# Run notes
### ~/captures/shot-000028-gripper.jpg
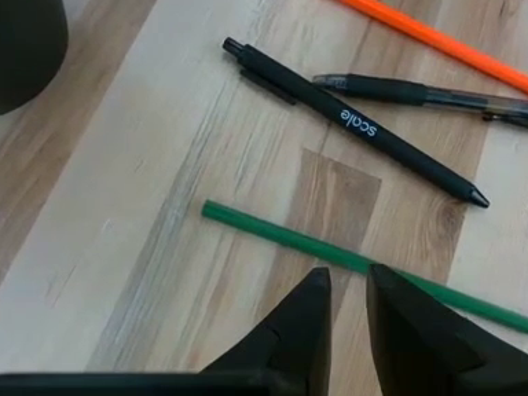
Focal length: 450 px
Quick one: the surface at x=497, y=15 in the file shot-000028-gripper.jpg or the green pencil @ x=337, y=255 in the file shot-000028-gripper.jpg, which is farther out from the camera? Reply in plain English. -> Farther: the surface at x=497, y=15 in the file shot-000028-gripper.jpg
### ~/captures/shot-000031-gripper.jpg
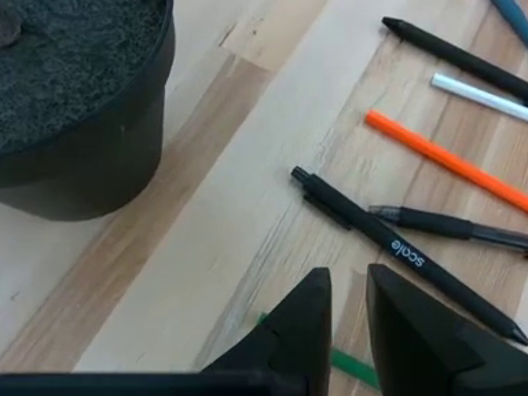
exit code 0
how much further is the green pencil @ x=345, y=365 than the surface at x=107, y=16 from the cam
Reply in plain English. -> Close to 3.2 centimetres.
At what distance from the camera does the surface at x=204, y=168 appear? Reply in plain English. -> Its depth is about 24.2 centimetres.
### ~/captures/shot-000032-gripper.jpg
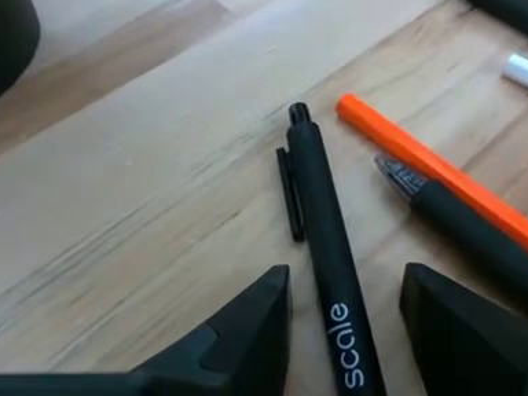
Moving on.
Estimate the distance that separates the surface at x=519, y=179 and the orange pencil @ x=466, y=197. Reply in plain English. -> Roughly 1.8 centimetres.
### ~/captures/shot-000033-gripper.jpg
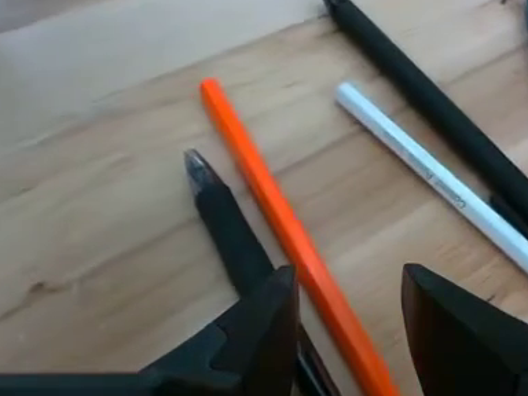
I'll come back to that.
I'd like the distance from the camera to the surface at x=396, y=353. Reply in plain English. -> 11.5 centimetres, roughly.
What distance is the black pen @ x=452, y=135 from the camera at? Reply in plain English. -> The depth is 14.6 centimetres.
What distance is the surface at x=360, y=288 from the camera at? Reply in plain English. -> The camera is 12.3 centimetres from the surface at x=360, y=288.
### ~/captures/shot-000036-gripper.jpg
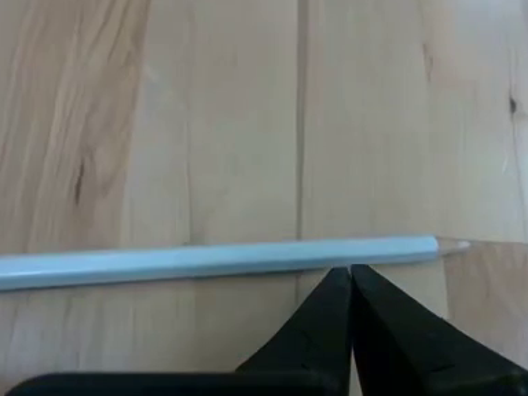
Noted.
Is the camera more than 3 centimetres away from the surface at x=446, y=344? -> Yes
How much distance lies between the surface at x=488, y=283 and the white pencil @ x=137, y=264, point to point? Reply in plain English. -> Close to 9.7 centimetres.
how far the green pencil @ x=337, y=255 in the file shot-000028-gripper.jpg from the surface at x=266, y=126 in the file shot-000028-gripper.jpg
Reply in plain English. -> Roughly 6.8 centimetres in a straight line.
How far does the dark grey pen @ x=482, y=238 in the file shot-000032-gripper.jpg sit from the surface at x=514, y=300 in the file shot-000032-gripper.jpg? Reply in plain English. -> About 1.6 centimetres apart.
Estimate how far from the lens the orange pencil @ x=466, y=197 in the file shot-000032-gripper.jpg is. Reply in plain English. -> Looks like 11.0 centimetres.
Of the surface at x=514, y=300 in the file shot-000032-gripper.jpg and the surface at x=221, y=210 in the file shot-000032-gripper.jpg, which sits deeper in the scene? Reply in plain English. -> The surface at x=221, y=210 in the file shot-000032-gripper.jpg.
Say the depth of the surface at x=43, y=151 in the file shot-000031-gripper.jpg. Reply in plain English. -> 13.5 centimetres from the camera.
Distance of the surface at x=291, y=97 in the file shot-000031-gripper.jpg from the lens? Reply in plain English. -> It's roughly 26.2 centimetres from the lens.
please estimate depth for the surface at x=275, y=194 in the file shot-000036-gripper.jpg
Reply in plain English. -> The surface at x=275, y=194 in the file shot-000036-gripper.jpg sits about 12.1 centimetres away.
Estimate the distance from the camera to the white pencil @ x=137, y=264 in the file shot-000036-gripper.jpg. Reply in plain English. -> Estimated at 10.7 centimetres.
